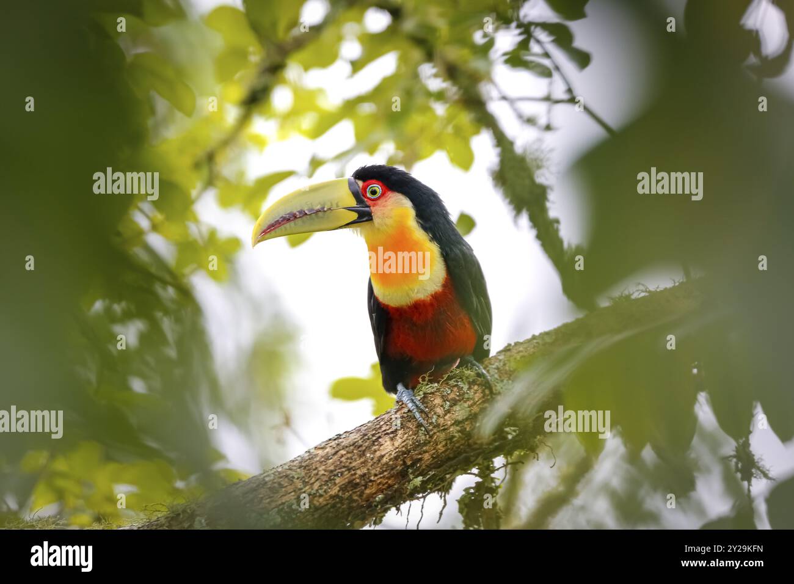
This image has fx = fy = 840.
**please estimate depth for the toucan at pixel [401, 272]
Reply in plain English.**
Depth: 0.716 metres.

**how far away is the tree branch at pixel [408, 449] from the camera in this shot
Reply in plain English.**
Estimated at 0.648 metres.

**Would the spot at pixel [195, 449] be farther from the viewpoint than the spot at pixel [429, 456]? True or false?**
false

**Could you tell me how far apart the spot at pixel [476, 426] and the tree branch at pixel [408, 449] really are? Reply in plain English.**
I get 0.057 metres.

